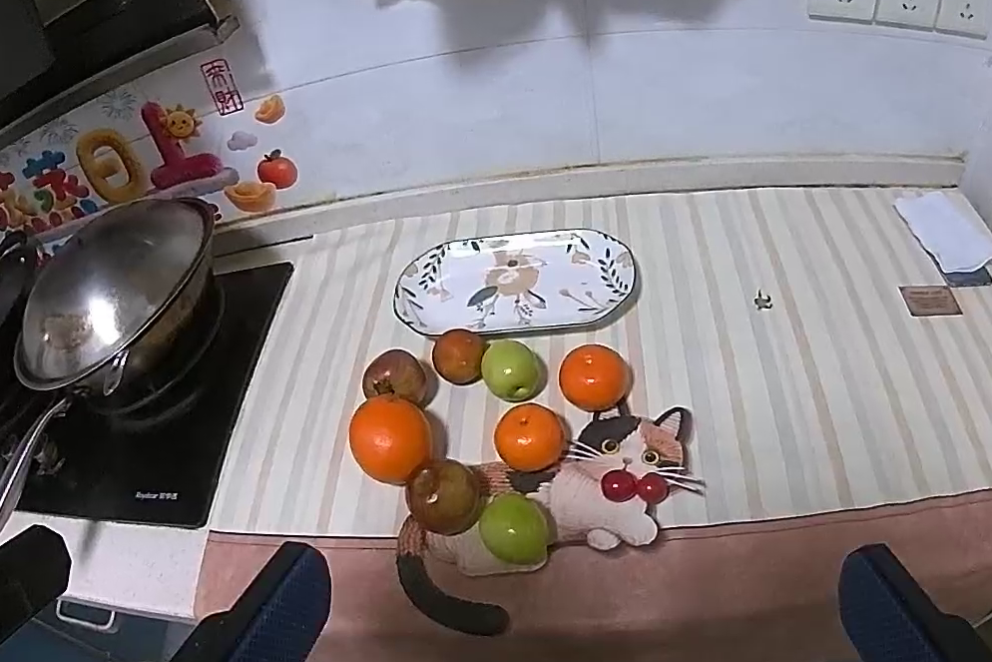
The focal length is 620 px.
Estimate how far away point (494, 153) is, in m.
0.771
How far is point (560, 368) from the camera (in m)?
0.611
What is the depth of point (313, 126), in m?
0.710
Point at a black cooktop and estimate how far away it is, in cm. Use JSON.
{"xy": [140, 466], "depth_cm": 59.4}
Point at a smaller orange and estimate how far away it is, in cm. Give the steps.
Position in the image: (595, 375)
Endpoints: (566, 356), (622, 398)
Span in the image = √((622 - 566)² + (398 - 356)²) = 70 px
Actual span ≈ 6.8 cm
Distance from the camera = focal length × actual span / span in the image = 620 × 6.8 / 70 = 60.2 cm
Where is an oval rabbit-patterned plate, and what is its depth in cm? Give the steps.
Position in the image: (556, 277)
Endpoints: (395, 296), (636, 272)
Span in the image = √((636 - 395)² + (296 - 272)²) = 242 px
Actual span ≈ 28.1 cm
Distance from the camera = focal length × actual span / span in the image = 620 × 28.1 / 242 = 72.0 cm
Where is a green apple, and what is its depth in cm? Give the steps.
Position in the image: (512, 371)
Endpoints: (488, 347), (536, 395)
Span in the image = √((536 - 488)² + (395 - 347)²) = 68 px
Actual span ≈ 6.6 cm
Distance from the camera = focal length × actual span / span in the image = 620 × 6.6 / 68 = 60.2 cm
